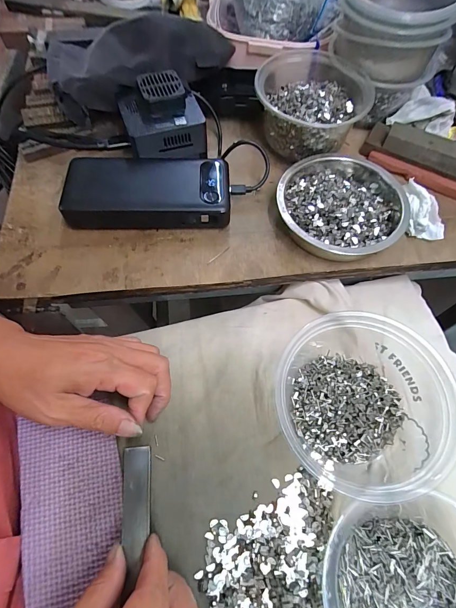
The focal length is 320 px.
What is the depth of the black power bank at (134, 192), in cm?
31.5
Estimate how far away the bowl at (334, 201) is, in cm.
31.4
